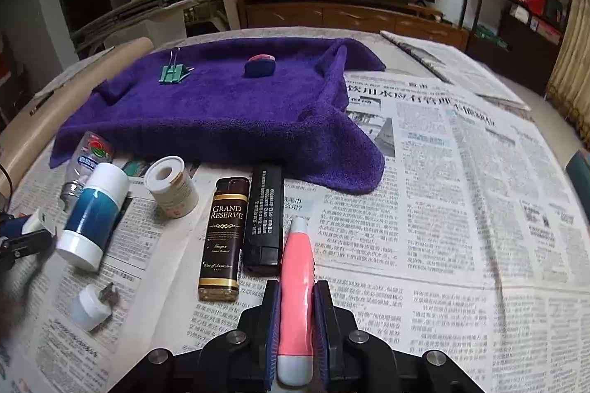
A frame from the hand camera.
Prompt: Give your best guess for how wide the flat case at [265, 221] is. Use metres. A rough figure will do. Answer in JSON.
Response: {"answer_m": 0.02}

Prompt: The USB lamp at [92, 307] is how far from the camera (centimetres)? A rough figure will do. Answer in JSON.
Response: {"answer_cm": 10}

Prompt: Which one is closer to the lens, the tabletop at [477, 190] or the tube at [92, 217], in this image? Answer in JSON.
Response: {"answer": "tube"}

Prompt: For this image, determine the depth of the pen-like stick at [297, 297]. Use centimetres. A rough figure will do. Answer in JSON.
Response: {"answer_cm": 11}

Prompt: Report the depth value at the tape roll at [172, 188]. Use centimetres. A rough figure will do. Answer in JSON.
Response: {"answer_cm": 14}

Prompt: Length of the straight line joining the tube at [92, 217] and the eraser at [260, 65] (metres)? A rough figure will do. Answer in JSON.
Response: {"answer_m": 0.23}

